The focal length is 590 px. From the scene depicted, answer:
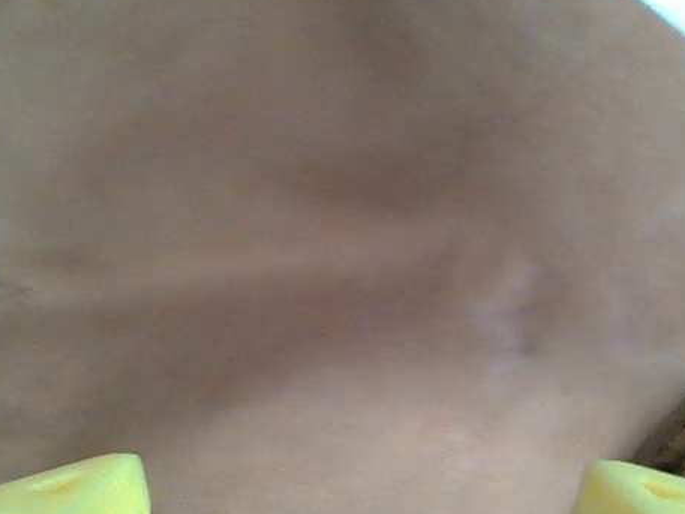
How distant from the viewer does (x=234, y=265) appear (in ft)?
0.467

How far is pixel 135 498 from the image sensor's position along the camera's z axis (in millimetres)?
91

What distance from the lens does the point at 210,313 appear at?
0.141 m

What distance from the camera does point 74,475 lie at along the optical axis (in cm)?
8.2
